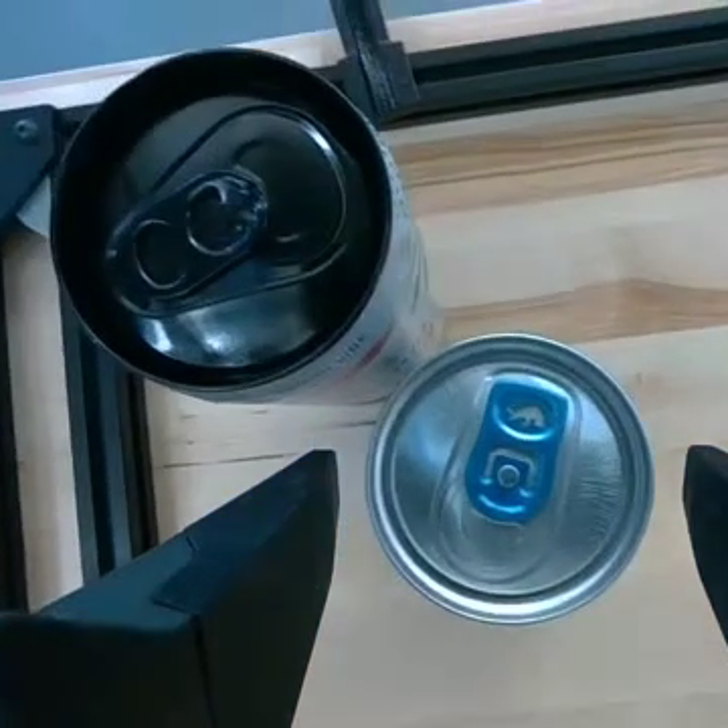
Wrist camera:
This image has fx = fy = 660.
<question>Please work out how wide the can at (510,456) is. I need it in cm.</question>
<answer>5.5 cm</answer>
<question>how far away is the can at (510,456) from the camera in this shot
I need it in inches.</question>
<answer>5.0 in</answer>
